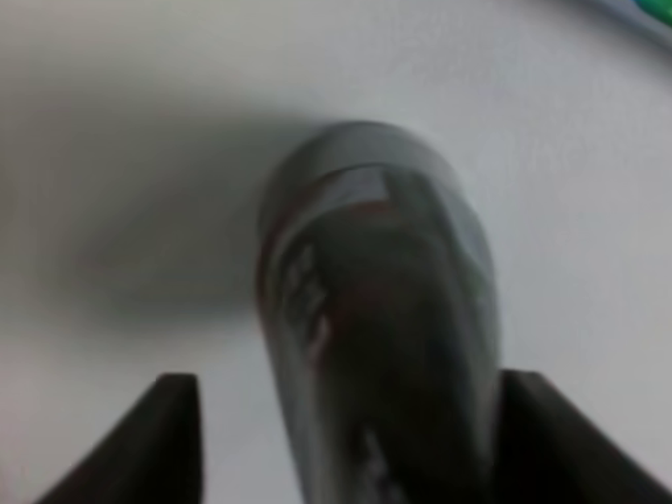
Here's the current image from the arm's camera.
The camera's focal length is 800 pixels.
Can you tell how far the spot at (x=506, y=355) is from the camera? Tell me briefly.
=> Roughly 0.204 m.
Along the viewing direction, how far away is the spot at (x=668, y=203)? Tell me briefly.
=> Approximately 0.189 m.
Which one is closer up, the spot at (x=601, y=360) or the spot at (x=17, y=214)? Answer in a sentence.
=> The nearer one is the spot at (x=17, y=214).
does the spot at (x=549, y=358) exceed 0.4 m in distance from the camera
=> No
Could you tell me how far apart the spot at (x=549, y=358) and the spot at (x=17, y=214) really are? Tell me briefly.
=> Roughly 0.132 m.
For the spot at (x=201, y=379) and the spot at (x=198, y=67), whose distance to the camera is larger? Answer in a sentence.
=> I think the spot at (x=201, y=379).
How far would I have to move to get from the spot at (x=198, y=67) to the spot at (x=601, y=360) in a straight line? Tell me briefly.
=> Around 0.124 m, point to point.
